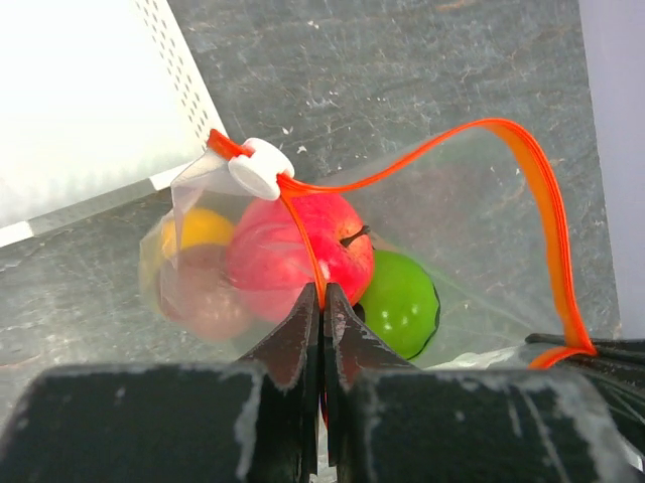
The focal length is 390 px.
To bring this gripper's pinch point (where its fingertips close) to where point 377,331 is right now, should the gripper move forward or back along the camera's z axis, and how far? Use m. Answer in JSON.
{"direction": "forward", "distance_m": 0.081}

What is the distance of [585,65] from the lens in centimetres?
61.4

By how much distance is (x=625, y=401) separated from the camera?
0.572 feet

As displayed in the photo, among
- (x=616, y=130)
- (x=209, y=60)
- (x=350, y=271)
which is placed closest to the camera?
(x=350, y=271)

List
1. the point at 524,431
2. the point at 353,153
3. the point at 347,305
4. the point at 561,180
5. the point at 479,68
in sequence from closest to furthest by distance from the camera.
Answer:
the point at 524,431, the point at 347,305, the point at 353,153, the point at 479,68, the point at 561,180

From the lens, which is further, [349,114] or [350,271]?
[349,114]

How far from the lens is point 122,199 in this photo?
0.887 ft

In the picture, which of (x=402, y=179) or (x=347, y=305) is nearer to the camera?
(x=347, y=305)

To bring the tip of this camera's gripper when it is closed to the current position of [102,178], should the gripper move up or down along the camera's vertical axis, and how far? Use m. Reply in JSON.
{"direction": "up", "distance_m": 0.073}

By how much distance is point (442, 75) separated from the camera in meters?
0.496

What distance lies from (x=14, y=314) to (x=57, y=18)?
0.249 meters

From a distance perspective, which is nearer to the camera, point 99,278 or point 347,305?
point 347,305

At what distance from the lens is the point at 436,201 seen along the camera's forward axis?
480 millimetres

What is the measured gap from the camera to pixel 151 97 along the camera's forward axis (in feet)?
1.166

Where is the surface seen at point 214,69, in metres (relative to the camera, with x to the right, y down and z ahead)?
(-0.112, -0.167, 0.382)

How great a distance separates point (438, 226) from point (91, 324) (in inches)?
14.82

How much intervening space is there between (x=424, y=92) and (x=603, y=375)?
1.293 ft

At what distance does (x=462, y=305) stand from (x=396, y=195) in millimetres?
160

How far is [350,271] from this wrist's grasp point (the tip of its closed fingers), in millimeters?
55

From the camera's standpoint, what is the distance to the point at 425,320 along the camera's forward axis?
23.7 centimetres

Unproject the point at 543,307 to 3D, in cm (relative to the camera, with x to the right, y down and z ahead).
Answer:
(29.9, 9.3, 54.2)

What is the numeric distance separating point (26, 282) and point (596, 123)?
0.785 meters

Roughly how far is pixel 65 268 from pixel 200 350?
0.436 ft

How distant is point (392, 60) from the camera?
46.8 centimetres

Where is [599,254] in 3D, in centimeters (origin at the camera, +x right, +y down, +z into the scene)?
(41.6, 2.0, 59.8)

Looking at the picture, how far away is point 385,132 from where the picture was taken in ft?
1.497

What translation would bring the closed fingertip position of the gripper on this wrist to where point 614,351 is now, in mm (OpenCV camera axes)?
(132, 31, 28)
